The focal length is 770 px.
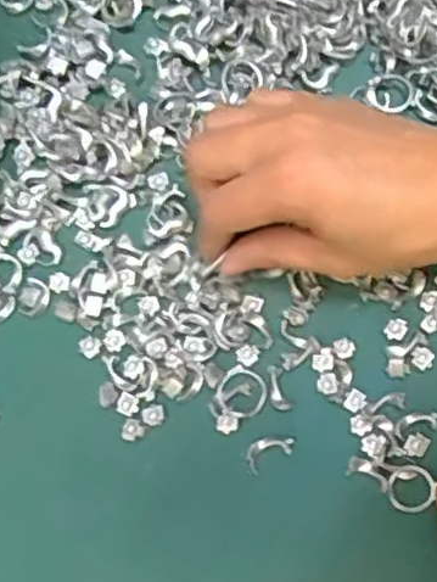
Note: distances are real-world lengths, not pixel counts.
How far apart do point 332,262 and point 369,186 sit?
0.04 meters

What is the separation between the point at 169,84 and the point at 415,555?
0.24 metres

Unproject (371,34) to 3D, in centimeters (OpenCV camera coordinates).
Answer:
(7.4, -12.2, 36.5)

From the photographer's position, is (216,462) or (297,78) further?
(297,78)

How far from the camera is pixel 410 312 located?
1.075 ft

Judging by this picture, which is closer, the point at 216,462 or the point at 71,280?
the point at 216,462

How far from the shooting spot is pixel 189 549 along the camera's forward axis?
32.2cm

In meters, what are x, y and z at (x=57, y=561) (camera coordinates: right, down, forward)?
(-0.066, 0.114, 0.332)

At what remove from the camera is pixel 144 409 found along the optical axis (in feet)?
1.11

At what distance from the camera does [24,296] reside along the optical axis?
1.188ft

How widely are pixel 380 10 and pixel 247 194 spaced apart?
5.67 inches

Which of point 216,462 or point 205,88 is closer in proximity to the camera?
point 216,462

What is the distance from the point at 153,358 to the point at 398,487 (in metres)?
0.12

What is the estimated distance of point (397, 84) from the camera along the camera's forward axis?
357 millimetres

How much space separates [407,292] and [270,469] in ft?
0.32

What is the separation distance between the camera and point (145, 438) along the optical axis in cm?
33.6

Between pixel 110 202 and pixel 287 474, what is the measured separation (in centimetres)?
14.8

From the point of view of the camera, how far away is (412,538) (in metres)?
0.30

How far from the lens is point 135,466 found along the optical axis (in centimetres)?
33.5

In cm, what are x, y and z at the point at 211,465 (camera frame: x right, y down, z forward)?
(-0.2, 7.4, 32.7)

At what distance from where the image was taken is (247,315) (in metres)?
0.34
